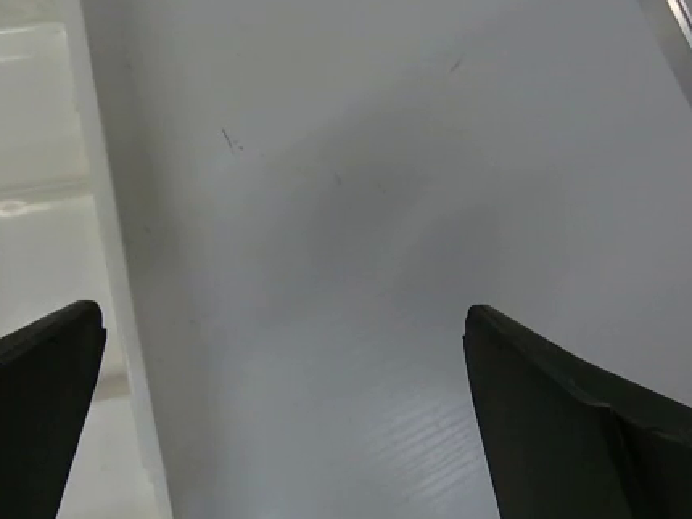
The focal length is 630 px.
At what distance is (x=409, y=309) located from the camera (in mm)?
312

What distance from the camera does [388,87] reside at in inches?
12.26

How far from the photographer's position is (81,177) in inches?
10.66

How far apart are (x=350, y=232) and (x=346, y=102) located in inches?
2.50

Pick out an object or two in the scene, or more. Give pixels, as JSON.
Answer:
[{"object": "white tray", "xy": [107, 259]}]

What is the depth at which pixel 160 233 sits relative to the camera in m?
0.28

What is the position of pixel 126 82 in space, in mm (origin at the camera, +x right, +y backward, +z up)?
(-101, -283, 82)

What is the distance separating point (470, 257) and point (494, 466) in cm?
19.7

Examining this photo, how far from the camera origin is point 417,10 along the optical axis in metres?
0.32

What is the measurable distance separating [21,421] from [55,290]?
0.591ft

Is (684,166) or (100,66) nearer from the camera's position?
(100,66)

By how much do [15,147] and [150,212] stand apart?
65 mm

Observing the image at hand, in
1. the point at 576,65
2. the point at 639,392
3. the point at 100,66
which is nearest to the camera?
the point at 639,392

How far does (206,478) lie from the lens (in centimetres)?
29.0

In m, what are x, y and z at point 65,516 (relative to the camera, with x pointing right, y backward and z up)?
(-0.124, -0.274, -0.114)

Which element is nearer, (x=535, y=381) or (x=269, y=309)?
(x=535, y=381)

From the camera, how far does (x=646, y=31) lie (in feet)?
1.15

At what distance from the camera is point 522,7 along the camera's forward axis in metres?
0.33
